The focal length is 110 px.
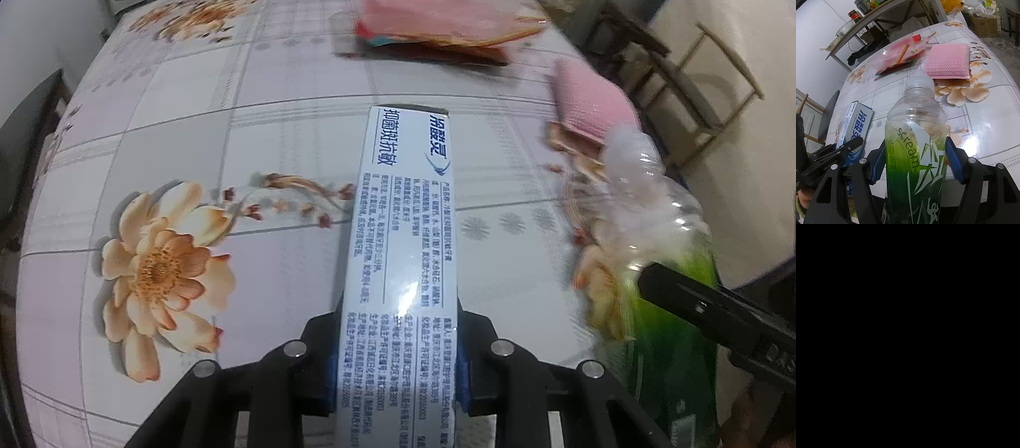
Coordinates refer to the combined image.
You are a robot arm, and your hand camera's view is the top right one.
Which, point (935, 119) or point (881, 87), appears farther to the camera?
point (881, 87)

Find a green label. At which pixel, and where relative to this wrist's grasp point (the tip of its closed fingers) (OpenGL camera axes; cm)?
(916,137), offset (-0.5, 1.7, 4.2)

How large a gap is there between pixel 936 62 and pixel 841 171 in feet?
0.67

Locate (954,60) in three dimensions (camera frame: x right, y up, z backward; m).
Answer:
(0.076, 0.086, -0.149)

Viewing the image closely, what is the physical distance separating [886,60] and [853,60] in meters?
1.05

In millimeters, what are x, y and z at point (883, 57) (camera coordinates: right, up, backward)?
(-71, 154, -269)

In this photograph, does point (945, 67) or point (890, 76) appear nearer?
point (945, 67)

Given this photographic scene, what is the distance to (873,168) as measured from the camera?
7.2 centimetres

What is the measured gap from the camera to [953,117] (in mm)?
140

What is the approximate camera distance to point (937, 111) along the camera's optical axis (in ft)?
0.35

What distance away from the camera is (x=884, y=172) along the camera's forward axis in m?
0.15

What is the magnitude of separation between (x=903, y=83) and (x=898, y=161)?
0.600 ft

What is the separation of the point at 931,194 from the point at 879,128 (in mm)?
158

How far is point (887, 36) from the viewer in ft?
3.34

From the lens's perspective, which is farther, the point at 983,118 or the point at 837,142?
the point at 837,142

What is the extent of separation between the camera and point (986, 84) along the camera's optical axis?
0.13m

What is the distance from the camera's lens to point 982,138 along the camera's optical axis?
0.346 ft

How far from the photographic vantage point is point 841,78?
1398 millimetres

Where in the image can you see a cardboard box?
(984, 25)
